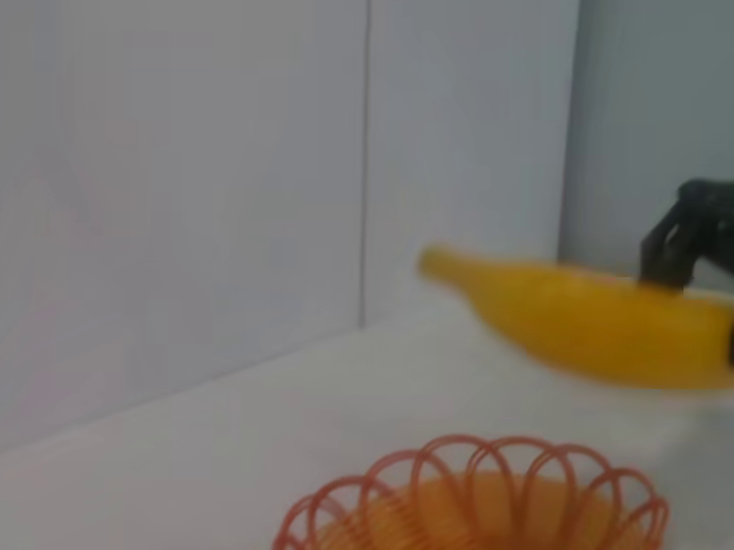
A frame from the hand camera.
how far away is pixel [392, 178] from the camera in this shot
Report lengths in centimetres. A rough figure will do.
That's 73 cm.

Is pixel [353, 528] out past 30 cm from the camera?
Yep.

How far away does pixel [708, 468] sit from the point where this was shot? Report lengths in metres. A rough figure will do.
Close to 0.49 m.

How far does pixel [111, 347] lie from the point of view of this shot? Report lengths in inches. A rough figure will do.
About 21 in from the camera.

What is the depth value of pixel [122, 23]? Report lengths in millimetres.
It's roughly 501 mm from the lens.

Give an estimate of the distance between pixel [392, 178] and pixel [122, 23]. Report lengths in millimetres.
~289 mm

